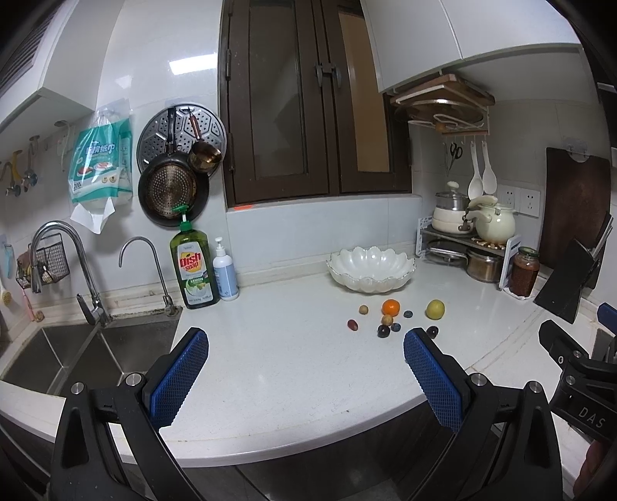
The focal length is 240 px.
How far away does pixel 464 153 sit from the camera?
0.673 metres

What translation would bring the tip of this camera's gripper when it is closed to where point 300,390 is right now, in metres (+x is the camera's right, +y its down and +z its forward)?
(-0.009, 0.185, 0.233)

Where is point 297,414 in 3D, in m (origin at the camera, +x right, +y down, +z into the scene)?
(-0.013, 0.238, 0.315)

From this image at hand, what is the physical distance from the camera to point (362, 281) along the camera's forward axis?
621mm

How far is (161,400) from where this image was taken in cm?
6.2

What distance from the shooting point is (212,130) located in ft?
1.953

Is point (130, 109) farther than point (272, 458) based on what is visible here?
Yes

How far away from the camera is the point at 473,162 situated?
0.643 meters

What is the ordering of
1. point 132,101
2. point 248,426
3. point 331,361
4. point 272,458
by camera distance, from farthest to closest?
point 132,101 > point 331,361 > point 248,426 > point 272,458

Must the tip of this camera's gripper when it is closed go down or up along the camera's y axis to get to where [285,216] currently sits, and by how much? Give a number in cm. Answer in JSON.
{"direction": "up", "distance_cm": 18.2}

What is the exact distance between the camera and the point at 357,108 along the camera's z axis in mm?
780

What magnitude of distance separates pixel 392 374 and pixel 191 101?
87.8 cm

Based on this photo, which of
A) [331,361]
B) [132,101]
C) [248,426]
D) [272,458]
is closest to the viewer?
[272,458]

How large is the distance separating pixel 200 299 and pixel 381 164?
842 millimetres

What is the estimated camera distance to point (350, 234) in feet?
2.797

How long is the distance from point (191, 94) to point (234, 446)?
0.876 metres

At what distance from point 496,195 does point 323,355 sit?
33.29 inches

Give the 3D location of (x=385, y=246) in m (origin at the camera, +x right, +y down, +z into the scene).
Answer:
(0.318, -0.063, 0.915)

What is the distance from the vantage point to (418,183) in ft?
2.960

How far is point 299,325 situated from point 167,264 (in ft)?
1.564

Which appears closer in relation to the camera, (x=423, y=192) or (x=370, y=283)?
(x=370, y=283)

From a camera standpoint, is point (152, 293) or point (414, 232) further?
point (414, 232)

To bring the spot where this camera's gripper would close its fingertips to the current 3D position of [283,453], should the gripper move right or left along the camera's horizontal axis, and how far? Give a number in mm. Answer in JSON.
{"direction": "left", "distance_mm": 33}

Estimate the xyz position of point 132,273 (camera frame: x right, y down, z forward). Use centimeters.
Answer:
(-58.9, 4.0, 64.7)

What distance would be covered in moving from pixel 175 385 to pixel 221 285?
625mm

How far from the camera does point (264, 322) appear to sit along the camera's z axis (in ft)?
1.866

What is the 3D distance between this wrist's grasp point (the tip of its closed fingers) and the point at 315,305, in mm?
513
